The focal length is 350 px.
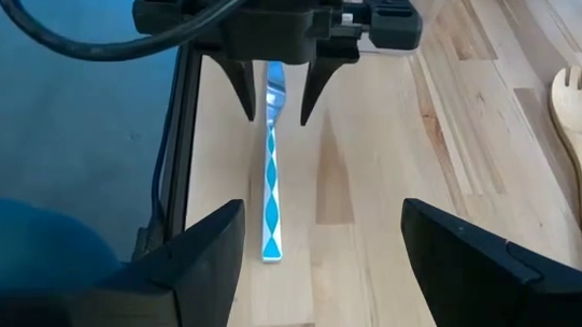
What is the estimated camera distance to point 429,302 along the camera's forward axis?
0.090 m

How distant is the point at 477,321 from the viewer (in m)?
0.071

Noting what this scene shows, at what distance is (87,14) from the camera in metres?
1.563

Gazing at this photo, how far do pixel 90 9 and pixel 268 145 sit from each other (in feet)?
5.642

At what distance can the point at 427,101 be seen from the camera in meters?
0.337

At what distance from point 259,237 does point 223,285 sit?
0.190 metres

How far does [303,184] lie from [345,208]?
40 millimetres

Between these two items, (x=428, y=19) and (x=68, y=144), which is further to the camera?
(x=68, y=144)

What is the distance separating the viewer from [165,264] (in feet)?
0.216

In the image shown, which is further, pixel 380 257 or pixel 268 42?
pixel 380 257

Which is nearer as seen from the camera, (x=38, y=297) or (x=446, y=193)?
(x=38, y=297)

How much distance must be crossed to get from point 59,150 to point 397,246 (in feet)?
4.335

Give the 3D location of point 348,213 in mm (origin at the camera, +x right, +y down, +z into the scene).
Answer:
(46, 40, 281)

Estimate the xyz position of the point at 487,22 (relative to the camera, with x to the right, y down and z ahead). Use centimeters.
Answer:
(22.9, -16.5, 39.4)

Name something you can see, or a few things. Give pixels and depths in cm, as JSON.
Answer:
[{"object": "knife", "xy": [270, 197], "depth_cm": 27.6}]

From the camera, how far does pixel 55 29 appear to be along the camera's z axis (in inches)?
59.58

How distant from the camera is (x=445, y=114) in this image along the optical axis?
330mm

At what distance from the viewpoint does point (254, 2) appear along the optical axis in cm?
16.0
